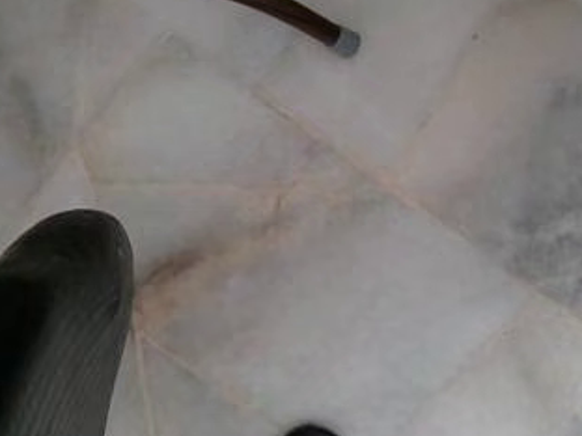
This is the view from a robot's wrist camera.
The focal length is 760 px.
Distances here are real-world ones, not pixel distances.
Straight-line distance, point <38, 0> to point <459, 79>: 425 millimeters.
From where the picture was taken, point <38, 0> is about 753 millimeters away.
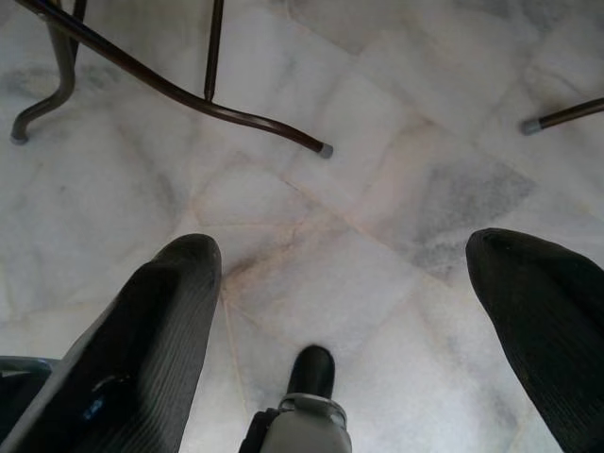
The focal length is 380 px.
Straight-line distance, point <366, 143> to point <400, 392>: 439 millimeters.
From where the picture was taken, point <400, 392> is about 615 millimeters away.
